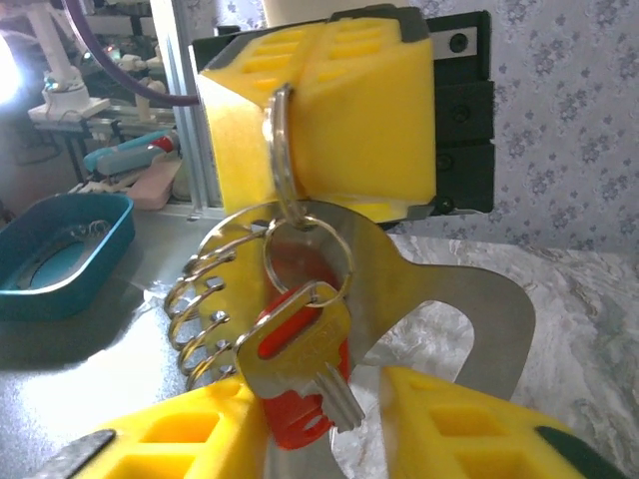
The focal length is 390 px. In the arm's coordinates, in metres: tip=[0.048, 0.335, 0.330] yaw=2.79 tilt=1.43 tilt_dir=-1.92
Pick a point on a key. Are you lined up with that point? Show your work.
Key: at (300, 344)
Going straight down, the gripper lands at: (325, 387)
Offset right in the picture ≈ -0.006 m
Offset up in the picture ≈ -0.007 m (as if seen from straight overhead; perspective puts the point's pixel above the landing spot)
Picture right, in the arm's axes = (cos(yaw), sin(yaw)) = (cos(2.79), sin(2.79)) = (-0.939, 0.344)
Picture up, in the arm's axes = (-sin(yaw), cos(yaw)) = (-0.344, -0.939)
Move = offset right · picture right + offset up · picture up = -0.006 · (-0.939, 0.344) + (-0.007) · (-0.344, -0.939) = (0.008, 0.005) m
Goal = tip + move = (0.048, 0.335) + (0.008, 0.005) = (0.056, 0.340) m
Length of the move = √(0.008² + 0.005²) = 0.009 m
Lined up (within 0.02 m)? 0.009 < 0.02, so yes
